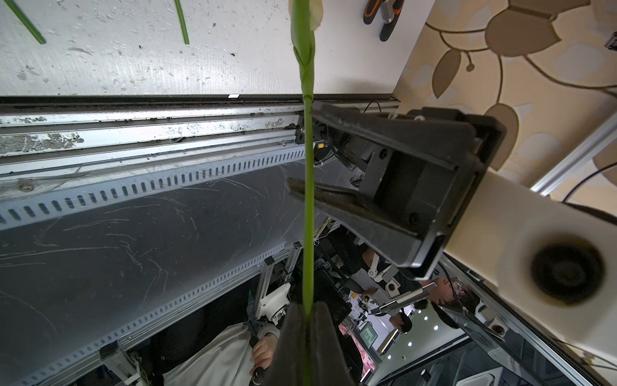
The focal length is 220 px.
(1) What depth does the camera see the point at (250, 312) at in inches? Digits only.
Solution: 36.9
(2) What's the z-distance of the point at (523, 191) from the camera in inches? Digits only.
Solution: 4.2
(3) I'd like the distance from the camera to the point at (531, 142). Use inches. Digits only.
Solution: 19.4
